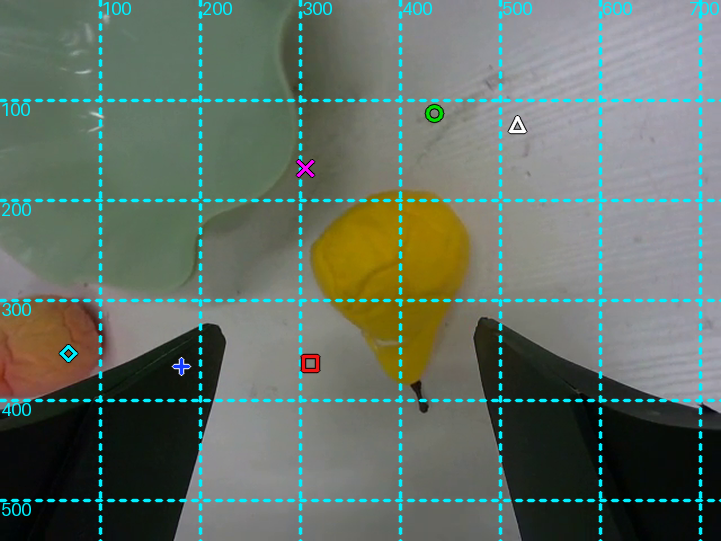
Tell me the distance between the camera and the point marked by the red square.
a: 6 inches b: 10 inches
b
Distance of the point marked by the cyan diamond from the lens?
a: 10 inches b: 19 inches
a
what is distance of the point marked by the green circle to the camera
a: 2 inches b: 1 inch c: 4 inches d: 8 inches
d
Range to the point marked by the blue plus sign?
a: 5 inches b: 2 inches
a
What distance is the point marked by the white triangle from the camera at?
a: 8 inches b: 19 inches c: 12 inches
a
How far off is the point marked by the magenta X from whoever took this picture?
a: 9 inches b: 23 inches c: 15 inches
a
